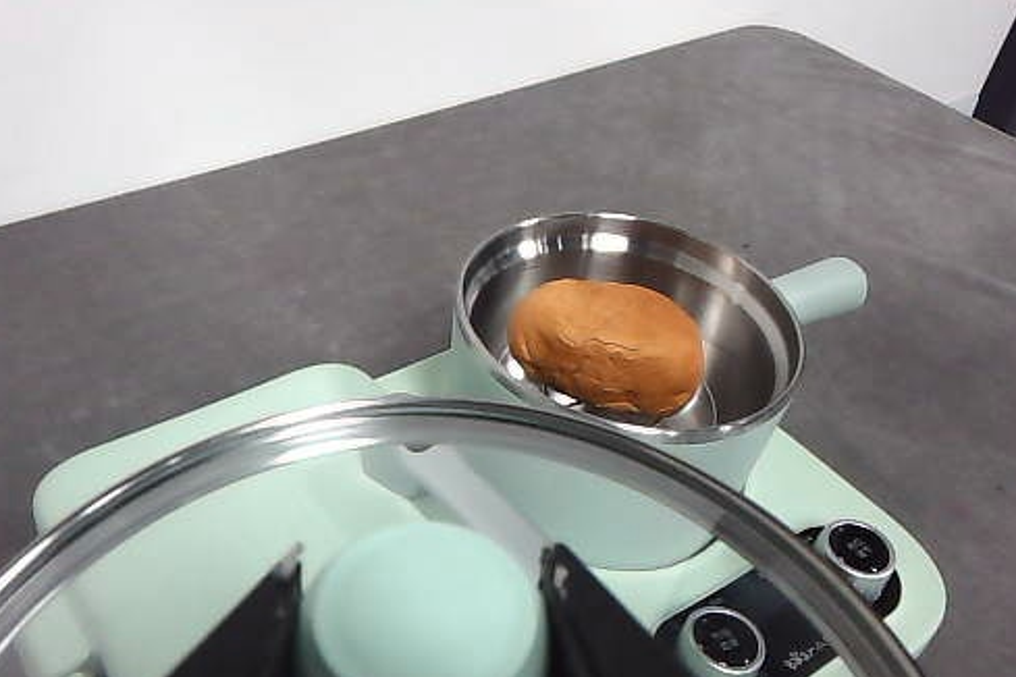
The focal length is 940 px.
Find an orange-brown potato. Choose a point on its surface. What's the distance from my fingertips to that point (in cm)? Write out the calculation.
Where the fingertips would meet: at (430, 584), depth: about 12.3 cm
Orange-brown potato: at (605, 343), depth: about 42.1 cm
Forward = object depth - fingertip depth = 42.1 - 12.3 = 29.8 cm
Right of the fingertips: about 8.1 cm
Down from the fingertips: about -3.6 cm
Distance = sqrt(forward^2 + right^2 + down^2) = sqrt(29.8^2 + 8.1^2 + (-3.6)^2) = 31.1 cm
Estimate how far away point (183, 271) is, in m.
0.66
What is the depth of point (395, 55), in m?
0.80
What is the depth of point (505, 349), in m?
0.44
